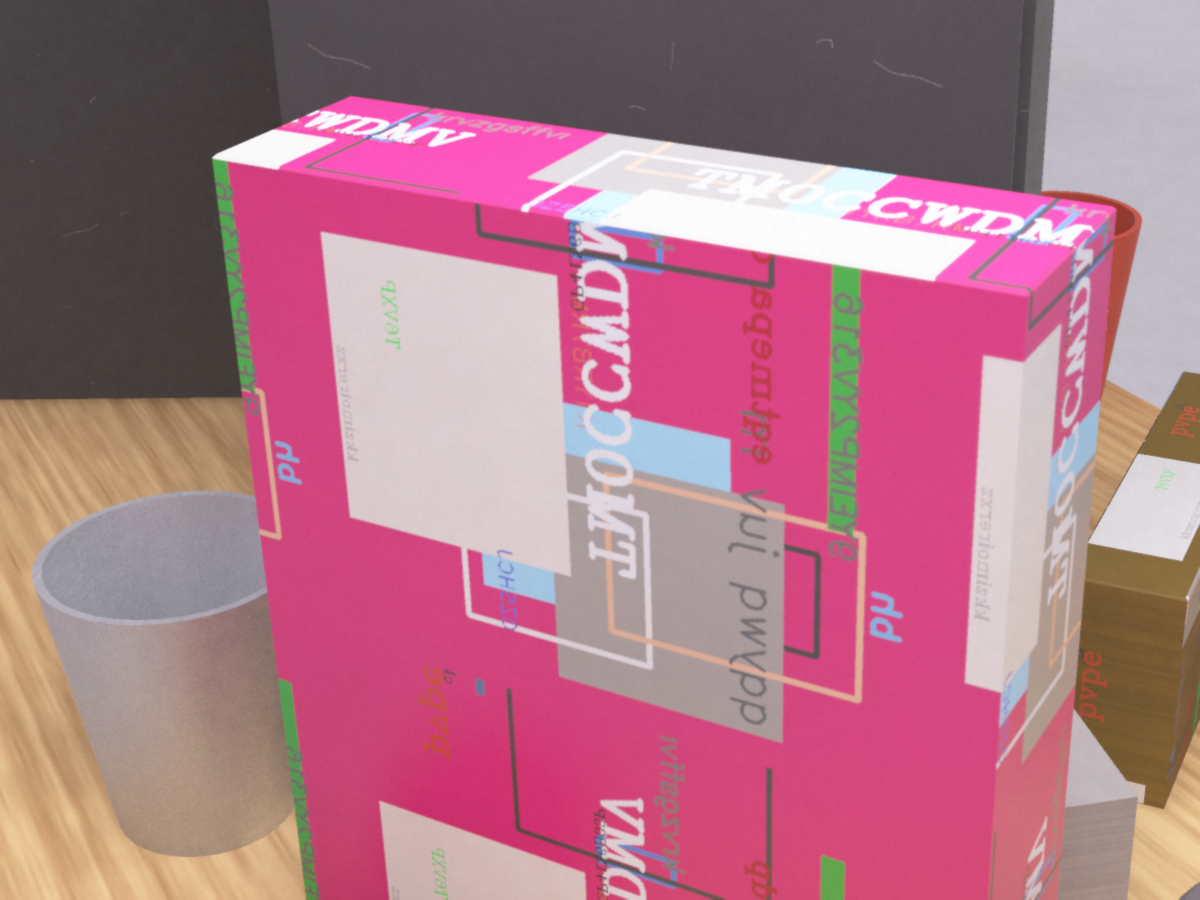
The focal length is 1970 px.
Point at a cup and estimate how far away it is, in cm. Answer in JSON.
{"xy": [174, 678], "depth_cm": 62.2}
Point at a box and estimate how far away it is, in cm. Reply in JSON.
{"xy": [1147, 606], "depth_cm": 64.1}
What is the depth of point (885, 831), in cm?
45.9
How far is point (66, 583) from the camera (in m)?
0.664
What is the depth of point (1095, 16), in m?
4.128
